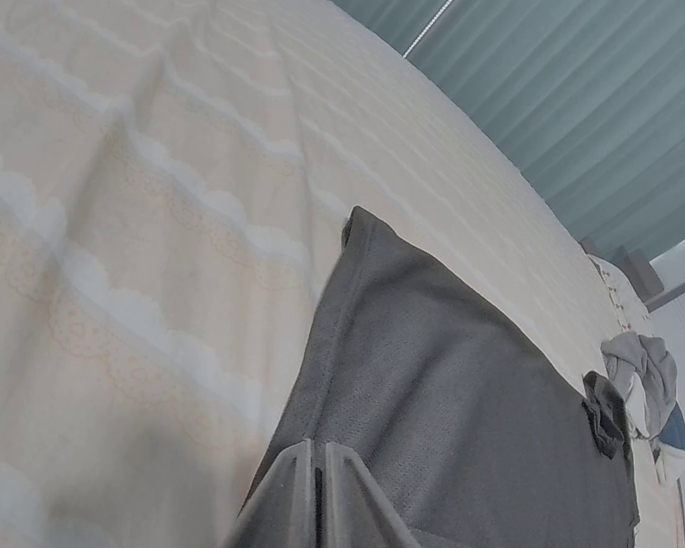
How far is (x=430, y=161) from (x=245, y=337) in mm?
375

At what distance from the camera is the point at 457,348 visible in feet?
0.694

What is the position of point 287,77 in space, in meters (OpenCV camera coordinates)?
(-0.052, -0.199, 0.292)

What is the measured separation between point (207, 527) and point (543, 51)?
1.748 meters

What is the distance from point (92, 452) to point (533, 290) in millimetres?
488

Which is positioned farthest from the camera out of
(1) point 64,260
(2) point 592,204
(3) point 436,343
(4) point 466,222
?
(2) point 592,204

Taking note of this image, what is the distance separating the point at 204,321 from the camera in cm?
12.3

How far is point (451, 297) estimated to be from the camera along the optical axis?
9.37 inches

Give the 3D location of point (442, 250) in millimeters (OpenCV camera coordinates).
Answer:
(93, -22, 293)

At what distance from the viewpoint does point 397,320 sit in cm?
18.6

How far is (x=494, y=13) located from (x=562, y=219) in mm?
1064

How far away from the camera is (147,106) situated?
162 mm

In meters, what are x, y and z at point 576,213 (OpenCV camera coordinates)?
(1.244, -0.325, 1.488)

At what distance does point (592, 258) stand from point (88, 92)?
174.7 cm

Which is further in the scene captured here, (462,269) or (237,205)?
(462,269)

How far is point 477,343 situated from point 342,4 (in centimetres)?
165.4

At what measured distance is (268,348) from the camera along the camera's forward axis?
0.437 feet

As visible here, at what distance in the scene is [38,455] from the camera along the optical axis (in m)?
0.063

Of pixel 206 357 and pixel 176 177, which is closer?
pixel 206 357

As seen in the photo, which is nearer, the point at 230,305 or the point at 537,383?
the point at 230,305

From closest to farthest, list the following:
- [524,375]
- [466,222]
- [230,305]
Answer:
[230,305] < [524,375] < [466,222]

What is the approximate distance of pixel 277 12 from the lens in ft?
1.515

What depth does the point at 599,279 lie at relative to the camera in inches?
44.03
